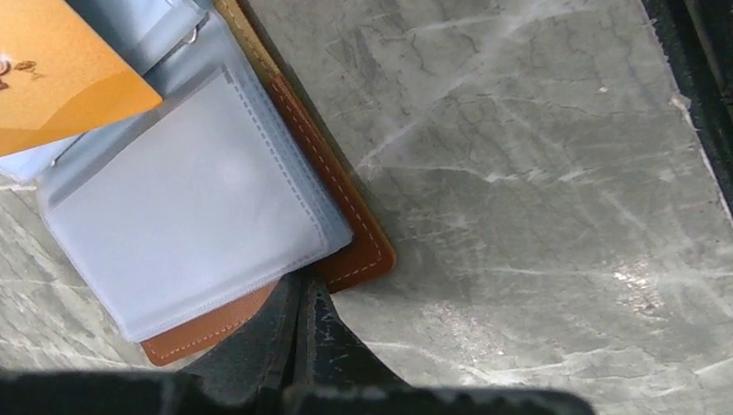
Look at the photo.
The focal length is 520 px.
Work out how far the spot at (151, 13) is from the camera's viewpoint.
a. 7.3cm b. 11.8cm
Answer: b. 11.8cm
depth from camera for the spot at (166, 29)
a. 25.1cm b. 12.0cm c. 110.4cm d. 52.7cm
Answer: b. 12.0cm
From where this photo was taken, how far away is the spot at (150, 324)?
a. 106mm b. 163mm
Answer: b. 163mm
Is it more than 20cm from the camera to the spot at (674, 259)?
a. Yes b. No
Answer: b. No
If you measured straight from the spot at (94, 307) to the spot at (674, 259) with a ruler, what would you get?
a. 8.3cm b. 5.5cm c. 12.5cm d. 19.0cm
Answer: d. 19.0cm
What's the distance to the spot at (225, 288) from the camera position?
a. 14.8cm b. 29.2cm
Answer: a. 14.8cm
